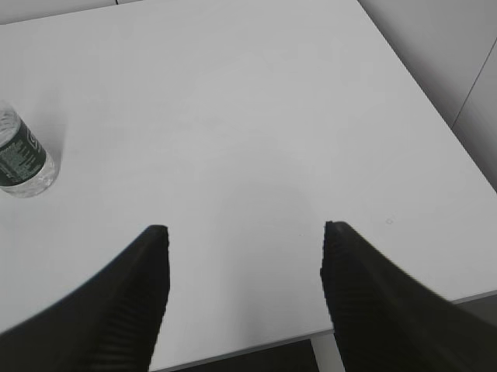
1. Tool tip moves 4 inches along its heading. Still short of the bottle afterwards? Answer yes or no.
yes
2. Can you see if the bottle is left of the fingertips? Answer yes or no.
yes
